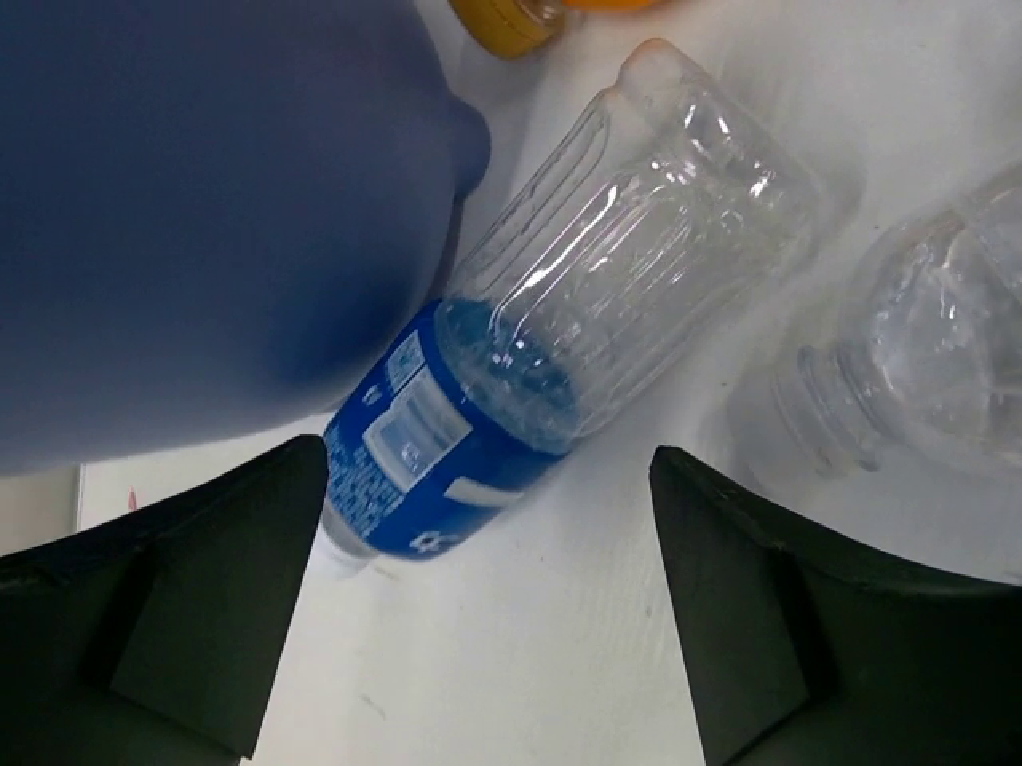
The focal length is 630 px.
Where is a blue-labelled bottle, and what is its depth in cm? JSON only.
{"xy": [668, 208], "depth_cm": 19.5}
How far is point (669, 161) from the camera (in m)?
0.194
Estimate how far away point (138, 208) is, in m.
0.137
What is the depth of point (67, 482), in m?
0.488
